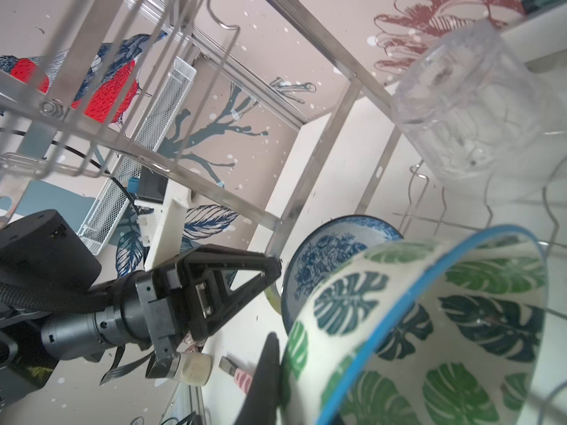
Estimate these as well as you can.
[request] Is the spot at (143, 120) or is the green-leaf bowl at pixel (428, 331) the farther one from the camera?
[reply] the spot at (143, 120)
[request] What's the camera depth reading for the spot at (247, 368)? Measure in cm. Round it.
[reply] 45 cm
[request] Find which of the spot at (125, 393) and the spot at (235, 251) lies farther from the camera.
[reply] the spot at (125, 393)
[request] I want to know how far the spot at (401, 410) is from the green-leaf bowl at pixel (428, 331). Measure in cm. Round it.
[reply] 4 cm
